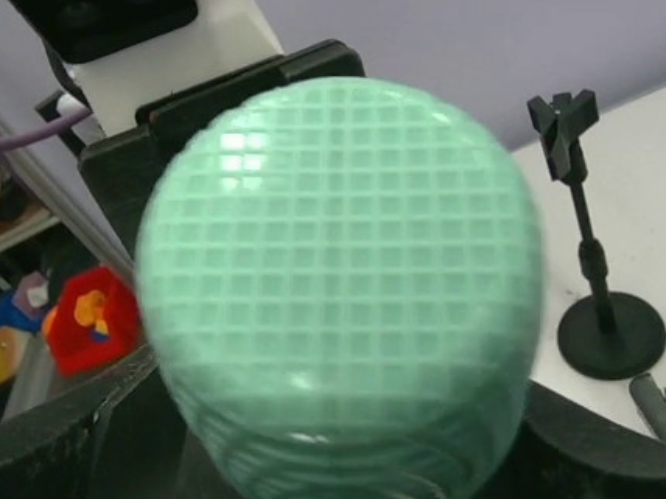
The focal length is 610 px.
camera-to-spot at pixel (658, 193) distance: 76.9 cm
camera-to-spot at pixel (100, 467) distance: 8.4 cm
camera-to-spot at pixel (610, 446) distance: 7.1 cm
camera-to-spot at pixel (21, 331) distance: 225.6 cm
camera-to-spot at pixel (511, 59) distance: 90.6 cm
